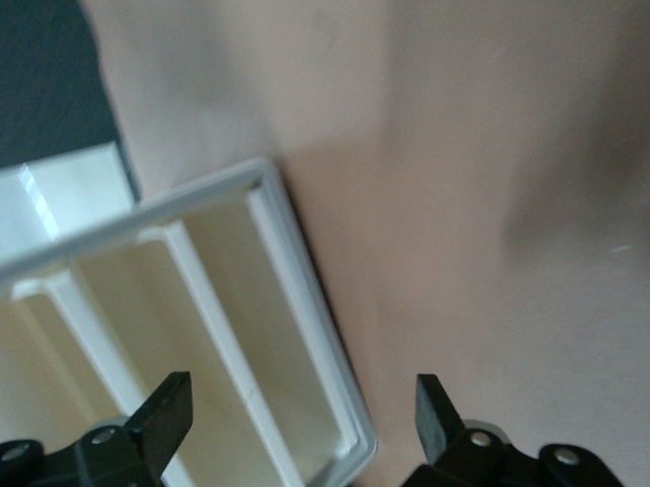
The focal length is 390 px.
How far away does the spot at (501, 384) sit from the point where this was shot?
Depth: 8.5 inches.
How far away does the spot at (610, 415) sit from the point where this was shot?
Depth: 6.8 inches.
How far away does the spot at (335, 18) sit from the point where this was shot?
Depth: 7.9 inches.
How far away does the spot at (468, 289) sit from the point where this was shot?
Depth: 8.1 inches.
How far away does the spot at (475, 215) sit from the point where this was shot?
Depth: 7.2 inches.
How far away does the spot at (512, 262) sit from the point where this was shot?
Depth: 7.0 inches.
